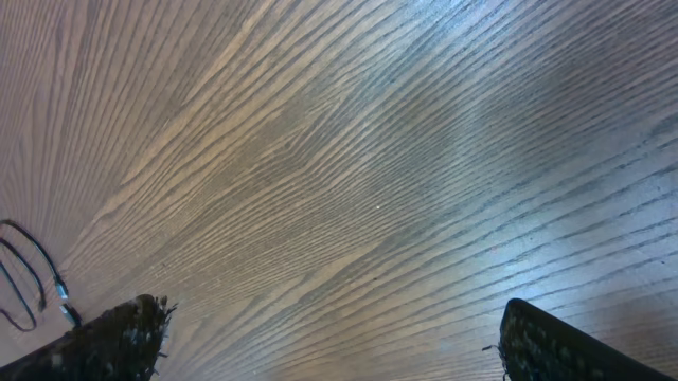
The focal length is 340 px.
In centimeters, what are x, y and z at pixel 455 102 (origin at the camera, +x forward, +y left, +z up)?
(17.9, -6.2, 4.5)

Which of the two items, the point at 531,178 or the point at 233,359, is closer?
the point at 531,178

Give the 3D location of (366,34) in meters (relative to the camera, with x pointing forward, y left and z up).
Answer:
(0.184, -0.016, 0.083)

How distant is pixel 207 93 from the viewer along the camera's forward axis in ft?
0.81

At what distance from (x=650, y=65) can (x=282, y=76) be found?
18.1 cm

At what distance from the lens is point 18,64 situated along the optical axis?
326mm

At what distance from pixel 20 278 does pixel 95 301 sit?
0.21 m

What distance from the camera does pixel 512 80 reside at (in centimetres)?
16.5

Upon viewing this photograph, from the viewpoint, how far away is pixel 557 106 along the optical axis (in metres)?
0.16

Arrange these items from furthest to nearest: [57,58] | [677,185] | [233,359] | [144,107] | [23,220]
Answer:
[23,220] → [233,359] → [57,58] → [144,107] → [677,185]

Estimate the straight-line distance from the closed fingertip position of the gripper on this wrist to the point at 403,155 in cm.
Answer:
12.8

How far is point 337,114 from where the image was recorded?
21.0 cm

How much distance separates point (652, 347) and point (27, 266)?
0.75 meters

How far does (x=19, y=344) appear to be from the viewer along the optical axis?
0.76 m

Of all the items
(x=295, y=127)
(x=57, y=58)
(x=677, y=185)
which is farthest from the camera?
(x=57, y=58)

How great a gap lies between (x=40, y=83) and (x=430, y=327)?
41.0cm

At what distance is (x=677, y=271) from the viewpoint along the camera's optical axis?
168 millimetres

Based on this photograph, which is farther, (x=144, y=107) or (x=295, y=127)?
(x=144, y=107)

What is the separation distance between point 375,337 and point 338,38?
22.3 cm

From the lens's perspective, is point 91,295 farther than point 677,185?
Yes

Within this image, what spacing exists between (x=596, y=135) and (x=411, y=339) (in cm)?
18.5

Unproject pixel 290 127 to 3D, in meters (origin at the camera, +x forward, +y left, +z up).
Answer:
(0.228, 0.030, 0.041)

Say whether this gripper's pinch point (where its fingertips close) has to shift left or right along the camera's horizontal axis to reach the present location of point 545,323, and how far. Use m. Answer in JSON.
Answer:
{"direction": "right", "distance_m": 0.049}

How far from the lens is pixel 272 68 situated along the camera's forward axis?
0.706ft

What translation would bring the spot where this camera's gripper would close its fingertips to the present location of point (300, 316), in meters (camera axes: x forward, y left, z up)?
(0.212, 0.032, -0.080)

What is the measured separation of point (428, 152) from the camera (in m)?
0.20

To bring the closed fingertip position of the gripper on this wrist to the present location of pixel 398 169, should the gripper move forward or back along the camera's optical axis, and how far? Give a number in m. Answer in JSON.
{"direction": "forward", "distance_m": 0.113}
